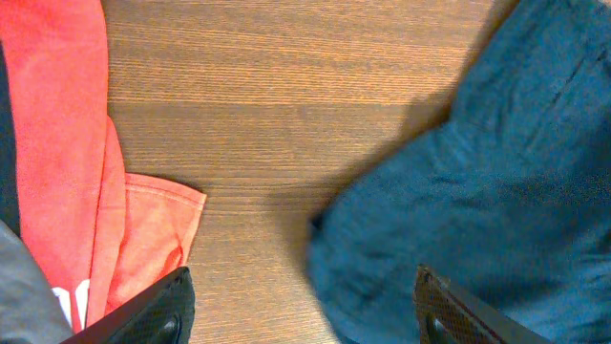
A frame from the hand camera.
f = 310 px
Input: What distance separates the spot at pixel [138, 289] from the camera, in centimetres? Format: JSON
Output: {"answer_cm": 27.5}
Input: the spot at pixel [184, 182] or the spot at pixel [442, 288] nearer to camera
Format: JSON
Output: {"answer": "spot at pixel [442, 288]"}
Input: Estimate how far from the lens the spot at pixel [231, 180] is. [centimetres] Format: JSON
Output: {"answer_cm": 29.3}
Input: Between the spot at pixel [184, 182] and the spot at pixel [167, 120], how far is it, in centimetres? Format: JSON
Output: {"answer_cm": 5.8}
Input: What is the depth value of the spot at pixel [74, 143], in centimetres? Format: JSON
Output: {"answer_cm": 25.6}
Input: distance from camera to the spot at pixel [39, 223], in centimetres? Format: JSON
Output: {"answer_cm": 24.6}
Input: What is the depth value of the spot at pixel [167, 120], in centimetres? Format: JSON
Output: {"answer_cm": 28.2}
